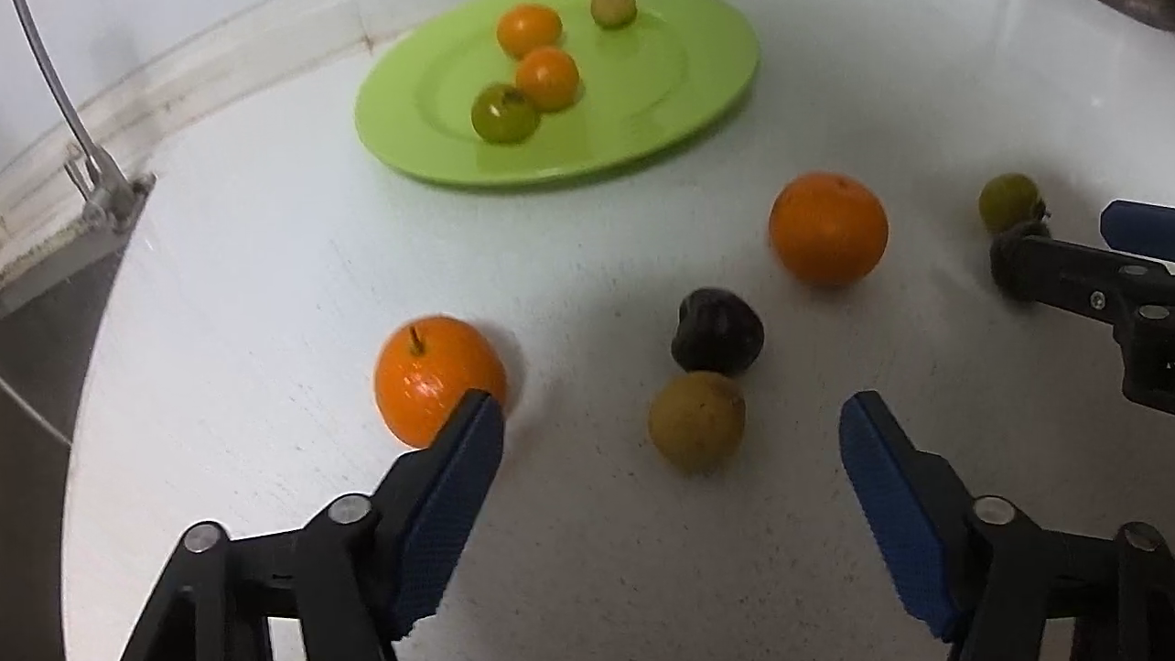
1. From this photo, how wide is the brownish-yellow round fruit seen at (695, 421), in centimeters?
2.7 centimeters.
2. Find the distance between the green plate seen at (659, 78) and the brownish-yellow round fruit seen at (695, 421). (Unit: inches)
7.7 inches.
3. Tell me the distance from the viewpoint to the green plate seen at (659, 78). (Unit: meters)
0.280 meters.
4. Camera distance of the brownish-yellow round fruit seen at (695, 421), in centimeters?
13.7 centimeters.
